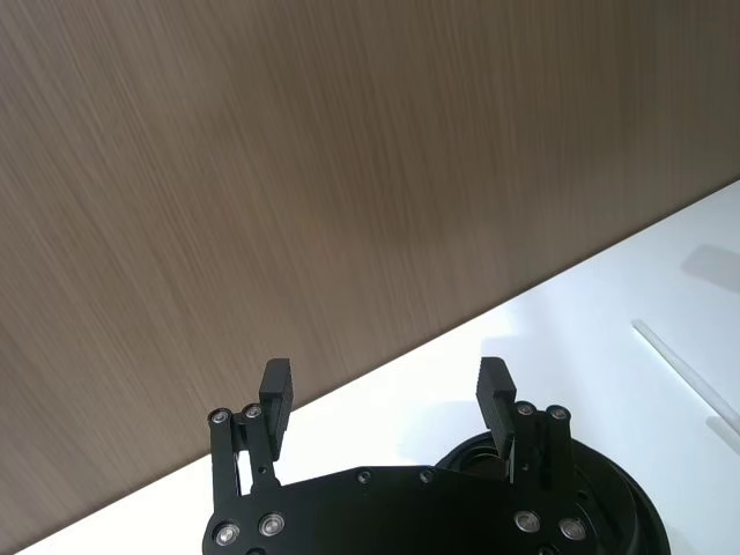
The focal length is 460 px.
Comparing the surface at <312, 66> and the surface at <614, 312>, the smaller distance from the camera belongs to the surface at <312, 66>.
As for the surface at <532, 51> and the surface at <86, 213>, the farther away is the surface at <532, 51>.
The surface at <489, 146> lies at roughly 42.4 centimetres from the camera.
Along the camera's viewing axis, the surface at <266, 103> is 33.1 centimetres out.
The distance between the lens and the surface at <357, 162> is 37.4 centimetres.
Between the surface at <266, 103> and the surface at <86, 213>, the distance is 14.5 centimetres.
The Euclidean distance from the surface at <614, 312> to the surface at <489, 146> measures 19.3 centimetres.
